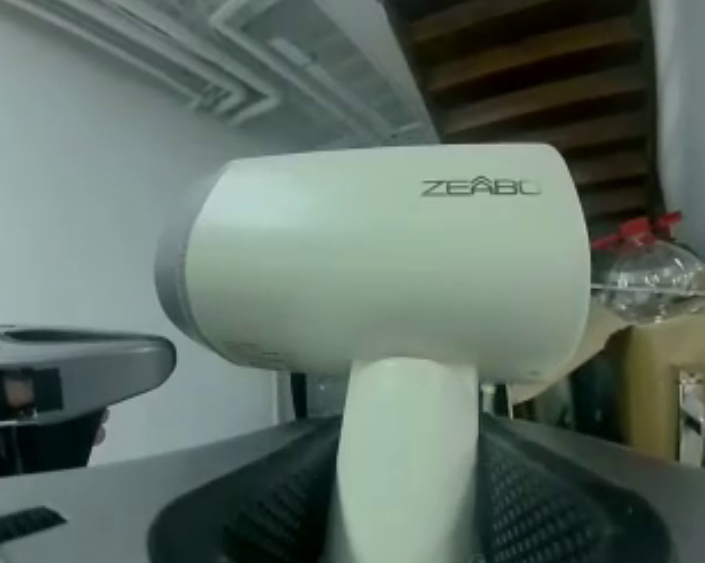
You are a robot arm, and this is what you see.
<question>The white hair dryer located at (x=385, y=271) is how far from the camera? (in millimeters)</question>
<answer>The depth is 94 mm.</answer>
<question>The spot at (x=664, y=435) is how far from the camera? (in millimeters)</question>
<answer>The depth is 406 mm.</answer>
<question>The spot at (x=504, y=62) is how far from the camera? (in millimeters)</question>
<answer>The depth is 1474 mm.</answer>
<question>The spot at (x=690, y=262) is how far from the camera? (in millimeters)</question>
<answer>The depth is 525 mm.</answer>
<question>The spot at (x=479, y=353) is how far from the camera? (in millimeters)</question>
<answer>The depth is 94 mm.</answer>
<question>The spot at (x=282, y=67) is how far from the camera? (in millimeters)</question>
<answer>The depth is 1794 mm.</answer>
